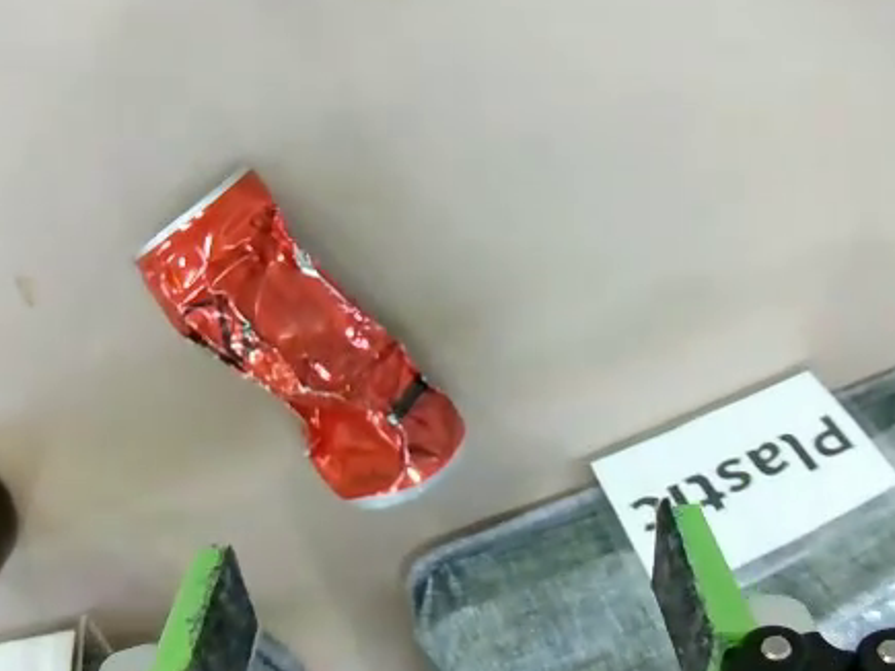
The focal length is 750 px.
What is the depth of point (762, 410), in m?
0.296
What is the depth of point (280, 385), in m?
0.237
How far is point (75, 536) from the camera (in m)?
0.291
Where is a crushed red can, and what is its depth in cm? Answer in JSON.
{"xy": [225, 268], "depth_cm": 22.0}
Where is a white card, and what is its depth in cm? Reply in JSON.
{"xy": [778, 460], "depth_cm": 27.5}
